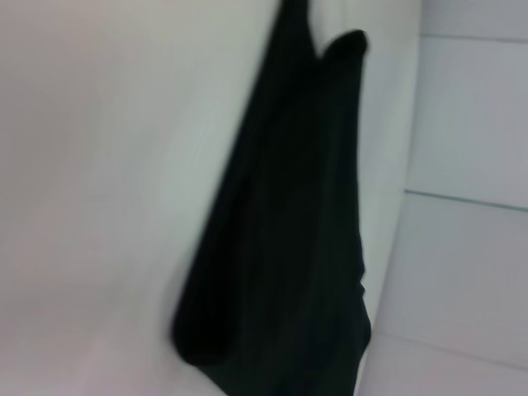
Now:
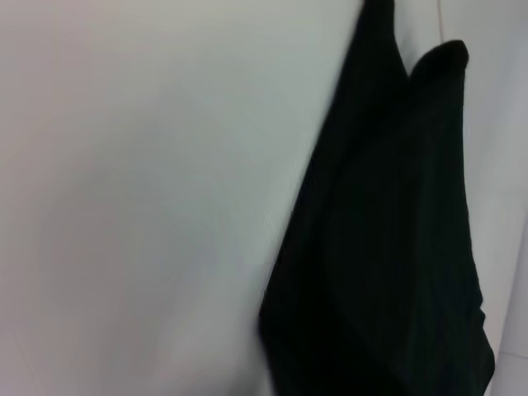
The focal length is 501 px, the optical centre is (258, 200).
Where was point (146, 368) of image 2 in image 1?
[106, 265]
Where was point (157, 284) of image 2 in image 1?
[120, 193]
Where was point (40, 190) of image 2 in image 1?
[43, 89]
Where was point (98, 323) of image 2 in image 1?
[75, 216]
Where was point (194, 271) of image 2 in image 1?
[146, 189]
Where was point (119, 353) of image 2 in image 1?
[88, 246]
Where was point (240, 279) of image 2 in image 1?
[179, 206]
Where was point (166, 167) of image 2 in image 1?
[132, 94]
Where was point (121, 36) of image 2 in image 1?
out of view
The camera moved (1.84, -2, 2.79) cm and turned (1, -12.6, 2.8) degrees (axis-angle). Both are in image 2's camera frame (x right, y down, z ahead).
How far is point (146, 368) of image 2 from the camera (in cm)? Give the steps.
Same point in image 1: (106, 265)
Lens distortion: small
Corrected for the turn = (106, 265) rotated by (-1, 12.6, -2.8) degrees = (224, 276)
Parallax in y = 276 - 368 = -92 px
Pixels from centre = 276 - 200 = 76 px
Depth = (focal length * move down - pixels from centre * move ahead) / parallax = (501 * (-2) - 76 * 2.79) / (-92) = (-1002 - 212.04) / (-92) = -1214.04 / (-92) = 13.2 cm
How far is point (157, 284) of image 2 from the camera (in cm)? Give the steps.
Same point in image 1: (120, 193)
Lens distortion: small
Corrected for the turn = (120, 193) rotated by (-1, 12.6, -2.8) degrees = (233, 206)
Parallax in y = 206 - 284 = -78 px
Pixels from centre = 206 - 200 = 6 px
Depth = (focal length * move down - pixels from centre * move ahead) / parallax = (501 * (-2) - 6 * 2.79) / (-78) = (-1002 - 16.74) / (-78) = -1018.74 / (-78) = 13.1 cm
